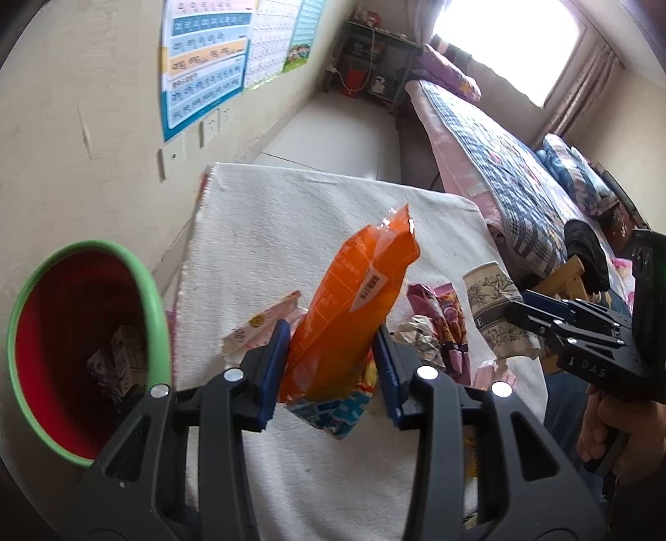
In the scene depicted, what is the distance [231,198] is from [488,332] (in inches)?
13.26

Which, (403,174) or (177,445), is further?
(403,174)

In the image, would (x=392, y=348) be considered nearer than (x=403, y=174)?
Yes

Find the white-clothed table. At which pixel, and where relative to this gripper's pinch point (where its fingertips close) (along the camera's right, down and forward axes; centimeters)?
(291, 217), offset (-5.2, -9.5, 20.3)

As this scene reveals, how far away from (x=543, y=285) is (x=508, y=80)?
100.06 inches

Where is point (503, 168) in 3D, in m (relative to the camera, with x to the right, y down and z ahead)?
(0.581, -0.316, 0.679)

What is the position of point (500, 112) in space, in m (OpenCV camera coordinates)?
(1.768, -1.565, 1.894)

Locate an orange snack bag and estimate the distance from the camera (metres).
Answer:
(354,308), 0.097 metres

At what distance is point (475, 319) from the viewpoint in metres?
0.195

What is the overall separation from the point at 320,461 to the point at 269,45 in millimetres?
1085

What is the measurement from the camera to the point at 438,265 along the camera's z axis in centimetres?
36.2

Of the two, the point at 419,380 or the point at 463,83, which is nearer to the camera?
the point at 419,380

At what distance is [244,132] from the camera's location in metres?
0.856

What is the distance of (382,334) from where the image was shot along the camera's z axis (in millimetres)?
100

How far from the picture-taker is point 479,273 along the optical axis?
0.195 metres

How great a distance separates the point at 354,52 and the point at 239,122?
1.750 m

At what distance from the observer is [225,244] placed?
279 mm

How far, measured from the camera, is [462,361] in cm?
23.2

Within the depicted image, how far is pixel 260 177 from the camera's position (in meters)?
0.358
